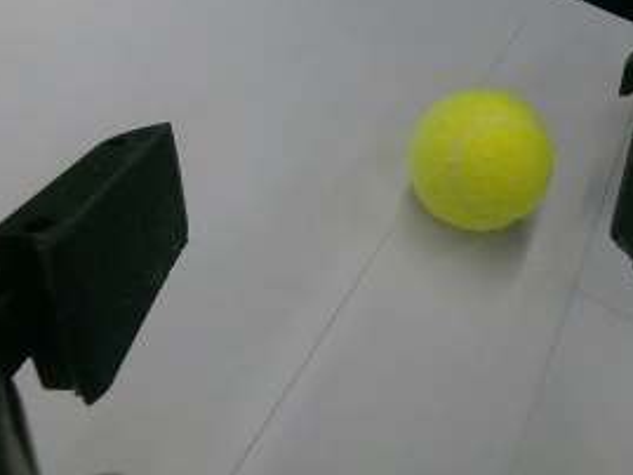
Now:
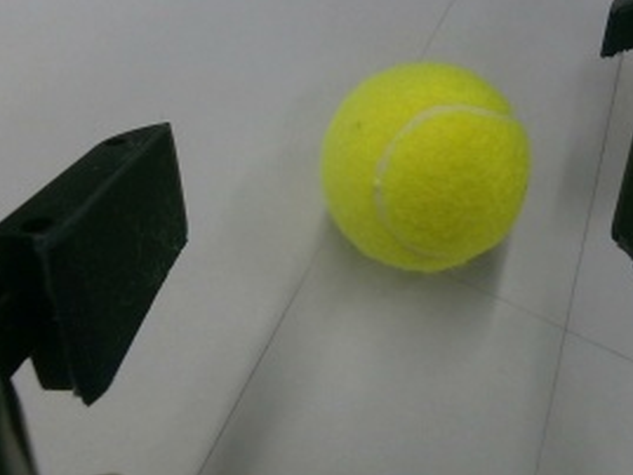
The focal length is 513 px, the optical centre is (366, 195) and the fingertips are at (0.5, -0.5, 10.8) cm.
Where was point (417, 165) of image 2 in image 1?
[478, 150]
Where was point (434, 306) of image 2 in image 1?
[478, 264]
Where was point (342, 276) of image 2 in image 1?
[417, 229]
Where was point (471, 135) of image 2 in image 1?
[515, 134]
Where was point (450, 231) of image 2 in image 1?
[496, 196]
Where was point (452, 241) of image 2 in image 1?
[497, 203]
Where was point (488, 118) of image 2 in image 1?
[526, 126]
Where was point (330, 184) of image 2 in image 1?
[417, 163]
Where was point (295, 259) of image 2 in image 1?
[384, 217]
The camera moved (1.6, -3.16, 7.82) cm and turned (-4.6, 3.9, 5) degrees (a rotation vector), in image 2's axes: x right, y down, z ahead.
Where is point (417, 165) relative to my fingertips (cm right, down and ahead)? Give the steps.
Same point in image 1: (478, 150)
Lens distortion: small
Without the rotation = (478, 150) rotated by (4.6, -3.9, -5) degrees = (437, 101)
Shift in y = 101 - 165 = -64 px
Pixels from centre = 101 - 195 = -94 px
Depth = (focal length * move down - pixels from centre * move ahead) / shift = (513 * (-3.16) - (-94) * 7.82) / (-64) = (-1621.08 - (-735.08)) / (-64) = -886 / (-64) = 13.8 cm
Right of the camera = (x - centre x) * depth / focal length = (417 - 366) * 13.8 / 513 = 1.4 cm
Down from the camera = (y - centre y) * depth / focal length = (165 - 195) * 13.8 / 513 = -0.8 cm
Offset = (right, down, depth) - fingertips = (1.4, -0.8, 13.8) - (0.5, -0.5, 10.8) = (0.9, -0.3, 3.0) cm
Between the fingers? no
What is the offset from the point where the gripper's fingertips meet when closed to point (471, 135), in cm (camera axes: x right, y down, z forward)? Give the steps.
Same point in image 1: (515, 134)
Lens distortion: small
Without the rotation = (515, 134) rotated by (4.6, -3.9, -5) degrees = (472, 82)
Shift in y = 82 - 135 = -53 px
Pixels from centre = 82 - 195 = -113 px
Depth = (focal length * move down - pixels from centre * move ahead) / shift = (513 * (-3.16) - (-113) * 7.82) / (-53) = (-1621.08 - (-883.66)) / (-53) = -737.42 / (-53) = 13.9 cm
Right of the camera = (x - centre x) * depth / focal length = (471 - 366) * 13.9 / 513 = 2.8 cm
Down from the camera = (y - centre y) * depth / focal length = (135 - 195) * 13.9 / 513 = -1.6 cm
Offset = (right, down, depth) - fingertips = (2.8, -1.6, 13.9) - (0.5, -0.5, 10.8) = (2.3, -1.1, 3.1) cm
Between the fingers? no
